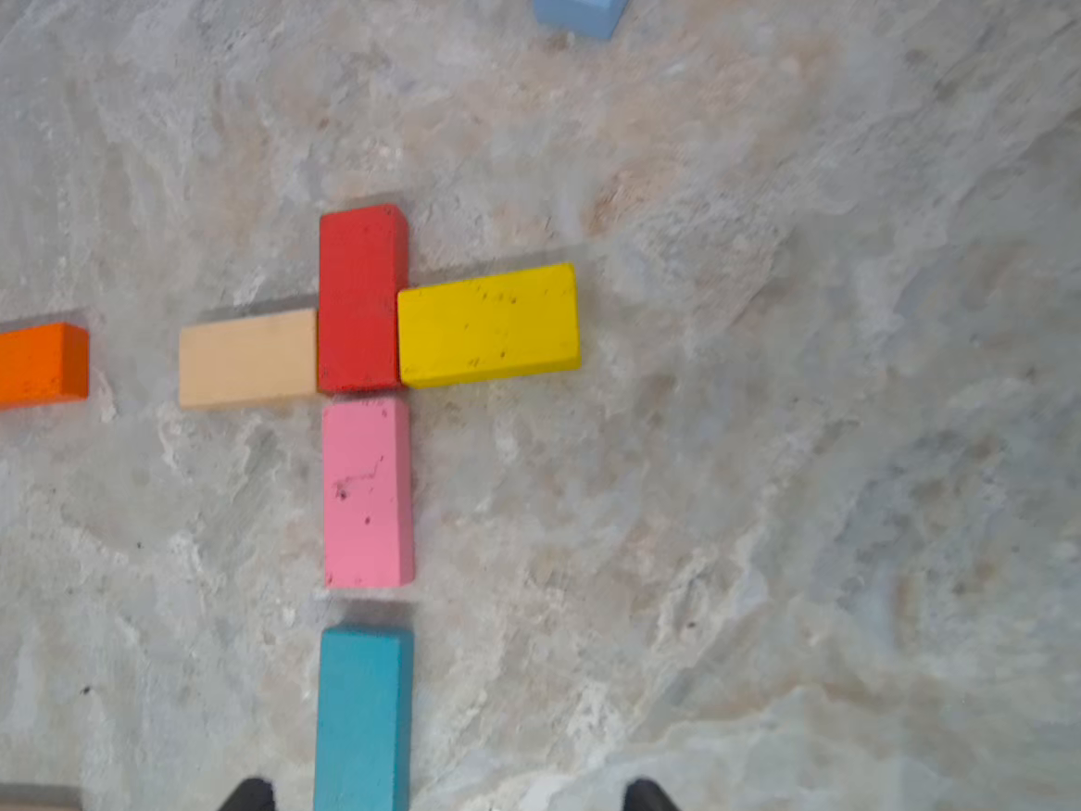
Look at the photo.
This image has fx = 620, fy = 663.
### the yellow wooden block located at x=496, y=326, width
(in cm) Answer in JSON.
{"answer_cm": 3.2}

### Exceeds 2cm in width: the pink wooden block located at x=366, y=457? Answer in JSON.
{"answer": true}

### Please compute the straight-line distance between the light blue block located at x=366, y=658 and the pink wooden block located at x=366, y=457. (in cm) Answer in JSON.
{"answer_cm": 6.4}

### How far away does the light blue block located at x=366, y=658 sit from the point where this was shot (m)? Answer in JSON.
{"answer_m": 0.211}

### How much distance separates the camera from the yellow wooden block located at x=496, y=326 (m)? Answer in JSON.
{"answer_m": 0.208}

